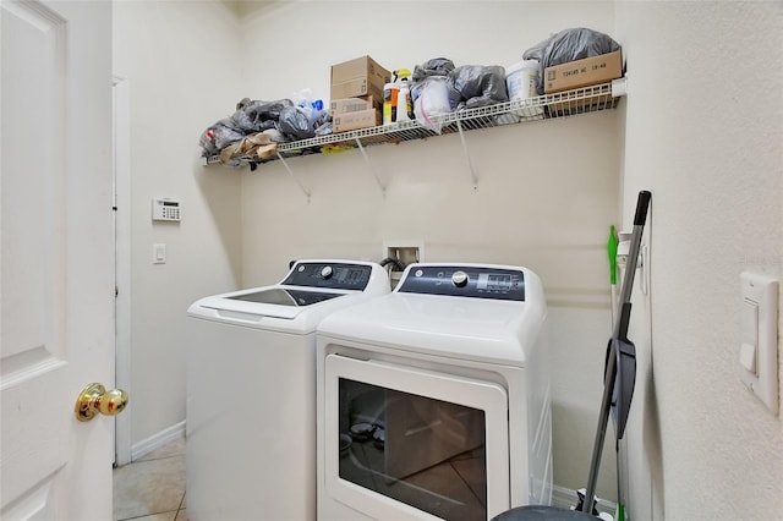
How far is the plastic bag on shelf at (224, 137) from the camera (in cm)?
228.3
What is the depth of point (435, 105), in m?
1.640
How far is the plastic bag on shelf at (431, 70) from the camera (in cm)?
170.8
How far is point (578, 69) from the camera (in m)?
1.371
